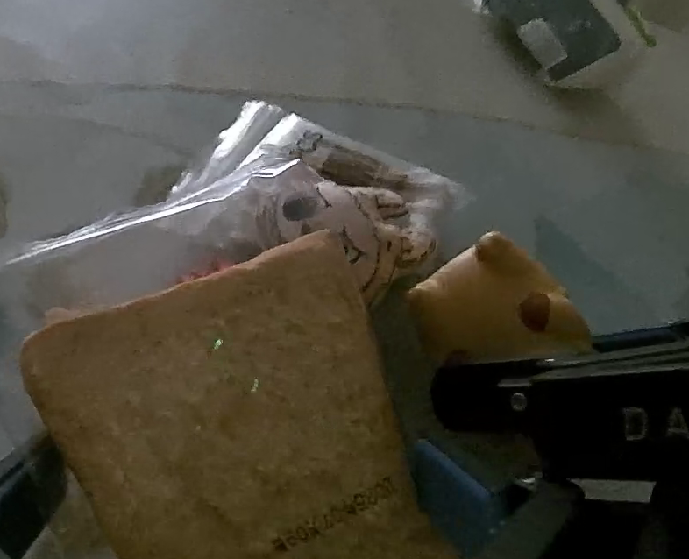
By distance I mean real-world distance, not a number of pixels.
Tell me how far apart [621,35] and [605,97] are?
57 mm

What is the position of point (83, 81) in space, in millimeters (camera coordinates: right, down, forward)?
(-110, -86, 259)

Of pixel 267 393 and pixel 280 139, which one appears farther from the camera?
pixel 280 139

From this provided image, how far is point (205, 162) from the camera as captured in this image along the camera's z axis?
0.25 m

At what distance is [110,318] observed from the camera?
13.3 cm

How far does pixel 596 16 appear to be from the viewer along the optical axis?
33.7 centimetres

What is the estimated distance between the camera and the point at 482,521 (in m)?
0.11

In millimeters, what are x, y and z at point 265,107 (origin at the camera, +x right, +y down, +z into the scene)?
(-32, -73, 270)

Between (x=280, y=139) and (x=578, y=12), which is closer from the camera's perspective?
(x=280, y=139)

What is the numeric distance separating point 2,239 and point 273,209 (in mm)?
96

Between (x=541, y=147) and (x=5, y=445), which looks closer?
(x=5, y=445)

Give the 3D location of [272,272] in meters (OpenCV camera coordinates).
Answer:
(-0.017, -0.002, 0.150)

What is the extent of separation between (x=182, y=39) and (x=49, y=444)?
8.91 inches

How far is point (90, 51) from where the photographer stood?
272 mm

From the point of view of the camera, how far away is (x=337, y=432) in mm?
143

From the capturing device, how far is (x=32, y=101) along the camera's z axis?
24.4cm

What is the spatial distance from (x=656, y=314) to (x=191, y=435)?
23.2cm

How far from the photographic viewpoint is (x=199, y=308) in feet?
0.46

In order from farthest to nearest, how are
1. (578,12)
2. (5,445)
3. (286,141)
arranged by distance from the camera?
1. (578,12)
2. (286,141)
3. (5,445)

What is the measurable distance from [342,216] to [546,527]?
12.8cm

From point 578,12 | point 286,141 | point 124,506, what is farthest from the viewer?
point 578,12

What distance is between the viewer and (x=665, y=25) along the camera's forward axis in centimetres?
94.3
